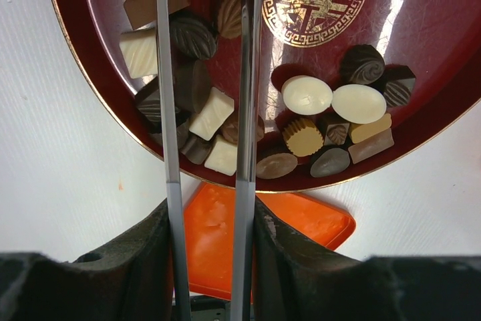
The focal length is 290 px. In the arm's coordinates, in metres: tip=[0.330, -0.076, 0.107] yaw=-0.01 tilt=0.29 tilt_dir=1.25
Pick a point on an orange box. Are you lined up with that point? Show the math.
Orange box: at (318, 220)
Spot straight below the gripper: (203, 127)
Error right in the image ~ 0.120 m
Error up in the image ~ -0.128 m
Image right, in the arm's axes = (cos(yaw), sin(yaw)) = (cos(-0.01), sin(-0.01)) = (1.000, -0.010)
Image up, in the arm's axes = (-sin(yaw), cos(yaw)) = (0.010, 1.000)
Move = error right * image right + error up * image up = 0.120 * (1.000, -0.010) + (-0.128) * (0.010, 1.000) = (0.119, -0.129) m
New position = tip + move = (0.330, -0.076) + (0.119, -0.129) = (0.449, -0.205) m
Length of the move = sqrt(0.119**2 + (-0.129)**2) = 0.176 m
Lined up (within 0.02 m)? 0.176 >= 0.02, so no
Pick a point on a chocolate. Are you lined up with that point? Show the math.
Chocolate: at (362, 67)
Spot straight below the gripper: (203, 127)
Error right in the image ~ 0.111 m
Error up in the image ~ 0.040 m
Image right, in the arm's axes = (cos(yaw), sin(yaw)) = (cos(-0.01), sin(-0.01)) = (1.000, -0.010)
Image up, in the arm's axes = (-sin(yaw), cos(yaw)) = (0.010, 1.000)
Move = error right * image right + error up * image up = 0.111 * (1.000, -0.010) + 0.040 * (0.010, 1.000) = (0.111, 0.039) m
New position = tip + move = (0.330, -0.076) + (0.111, 0.039) = (0.441, -0.037) m
Length of the move = sqrt(0.111**2 + 0.039**2) = 0.118 m
Lined up (within 0.02 m)? 0.118 >= 0.02, so no
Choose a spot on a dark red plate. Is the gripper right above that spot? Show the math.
Dark red plate: at (431, 35)
Spot straight below the gripper: (203, 127)
Error right in the image ~ 0.165 m
Error up in the image ~ 0.057 m
Image right, in the arm's axes = (cos(yaw), sin(yaw)) = (cos(-0.01), sin(-0.01)) = (1.000, -0.010)
Image up, in the arm's axes = (-sin(yaw), cos(yaw)) = (0.010, 1.000)
Move = error right * image right + error up * image up = 0.165 * (1.000, -0.010) + 0.057 * (0.010, 1.000) = (0.166, 0.055) m
New position = tip + move = (0.330, -0.076) + (0.166, 0.055) = (0.496, -0.021) m
Length of the move = sqrt(0.166**2 + 0.055**2) = 0.175 m
Lined up (within 0.02 m)? 0.175 >= 0.02, so no
